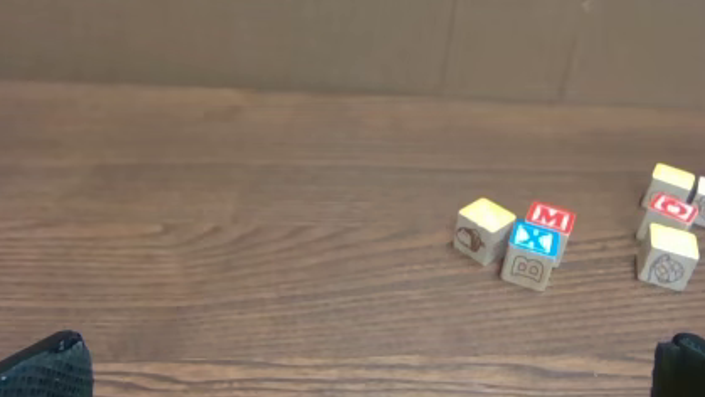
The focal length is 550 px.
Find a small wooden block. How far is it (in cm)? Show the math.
Pixel: (670, 246)
Endpoints: (660, 284), (676, 229)
Size in the image = √((676 - 660)² + (284 - 229)²) = 57 px
Physical size ≈ 4.0 cm
Depth = focal length · physical size / size in the image = 550 · 4.0 / 57 = 38.6 cm
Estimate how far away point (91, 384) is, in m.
0.089
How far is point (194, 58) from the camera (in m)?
0.603
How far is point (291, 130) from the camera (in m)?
0.534
